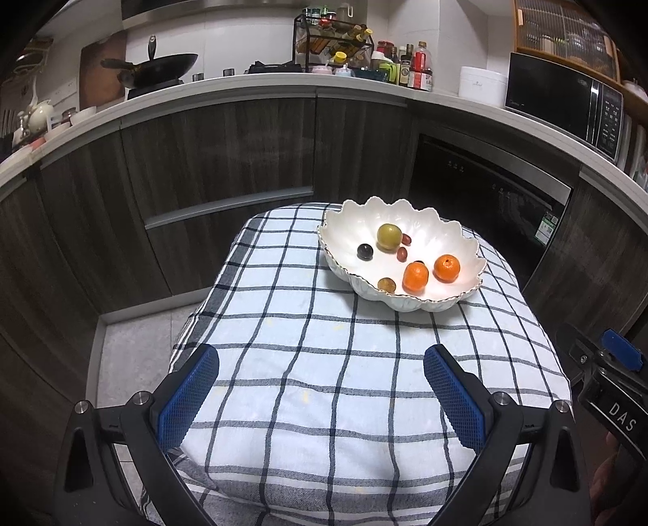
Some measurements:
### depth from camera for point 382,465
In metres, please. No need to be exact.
0.18 m.

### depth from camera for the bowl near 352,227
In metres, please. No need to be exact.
0.46 m.

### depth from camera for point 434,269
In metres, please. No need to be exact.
0.39 m.

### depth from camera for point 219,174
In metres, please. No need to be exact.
0.66 m.

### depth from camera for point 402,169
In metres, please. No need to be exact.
0.90 m.

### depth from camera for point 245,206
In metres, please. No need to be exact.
0.76 m.

